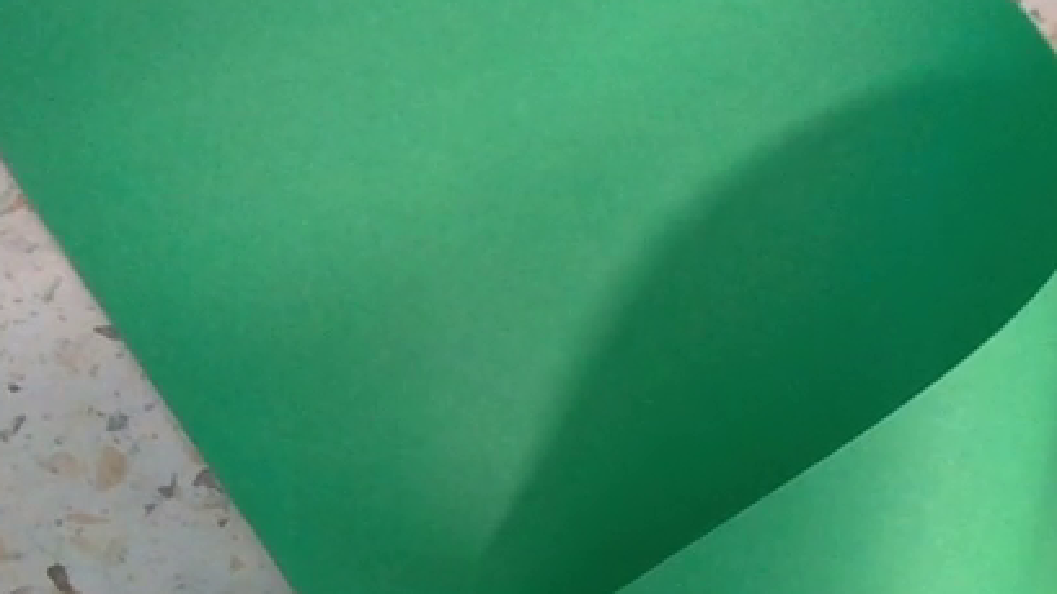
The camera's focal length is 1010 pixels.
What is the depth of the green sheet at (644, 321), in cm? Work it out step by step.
True span ≈ 9.7 cm
Opposite edges: (282, 566), (1049, 49)
Apparent span = √((1049 − 282)² + (566 − 49)²) = 925 px
Depth = focal length × true span ÷ apparent span = 1010 × 9.7 ÷ 925 = 10.6 cm
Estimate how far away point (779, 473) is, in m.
0.107
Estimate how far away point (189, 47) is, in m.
0.099
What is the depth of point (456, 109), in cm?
10.1
